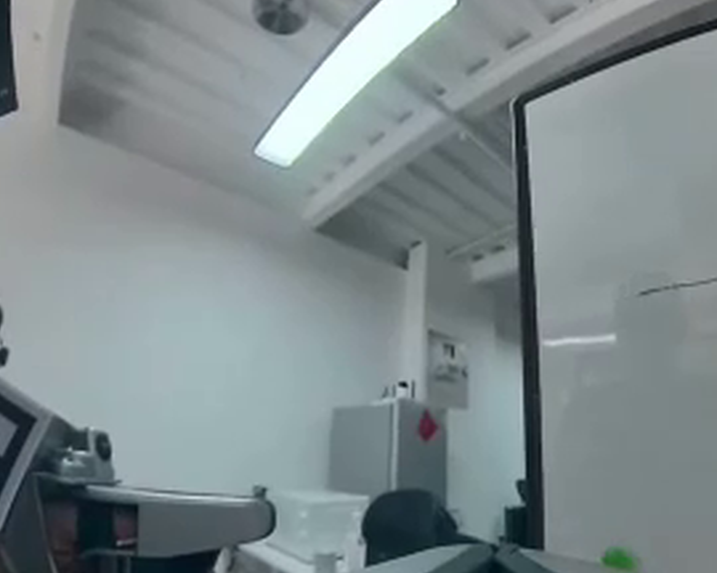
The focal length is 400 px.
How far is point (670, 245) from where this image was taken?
1.065 feet

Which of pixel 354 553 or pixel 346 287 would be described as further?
pixel 346 287

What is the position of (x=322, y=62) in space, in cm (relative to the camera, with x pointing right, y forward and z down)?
(-17.3, 152.7, -85.2)

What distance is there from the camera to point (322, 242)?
3141mm

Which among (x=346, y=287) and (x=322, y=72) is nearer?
(x=322, y=72)

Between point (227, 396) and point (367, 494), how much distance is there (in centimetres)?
101.6

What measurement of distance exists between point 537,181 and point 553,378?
0.270 metres

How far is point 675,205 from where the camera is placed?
33.3 centimetres

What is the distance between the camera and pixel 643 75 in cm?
41.9

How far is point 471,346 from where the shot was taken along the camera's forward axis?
3341 mm

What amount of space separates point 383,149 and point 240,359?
1.519 metres

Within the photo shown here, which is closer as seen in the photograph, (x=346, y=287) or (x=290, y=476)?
(x=290, y=476)

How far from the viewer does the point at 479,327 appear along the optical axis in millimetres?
3473

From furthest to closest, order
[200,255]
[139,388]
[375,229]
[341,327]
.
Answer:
[375,229]
[341,327]
[200,255]
[139,388]

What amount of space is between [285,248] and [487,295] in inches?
74.27

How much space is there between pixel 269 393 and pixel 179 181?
1.470 m

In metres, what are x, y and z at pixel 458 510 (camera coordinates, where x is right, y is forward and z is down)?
(0.682, 2.731, 1.728)

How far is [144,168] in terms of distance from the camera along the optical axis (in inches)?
102.03

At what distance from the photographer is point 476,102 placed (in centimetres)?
184.3

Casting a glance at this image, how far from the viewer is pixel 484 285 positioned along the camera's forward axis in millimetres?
3693

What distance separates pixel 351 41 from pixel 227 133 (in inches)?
54.86

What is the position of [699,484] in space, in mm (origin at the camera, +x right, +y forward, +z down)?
(280, 228, 167)

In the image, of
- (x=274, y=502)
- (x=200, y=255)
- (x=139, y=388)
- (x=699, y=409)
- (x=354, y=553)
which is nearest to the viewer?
(x=699, y=409)
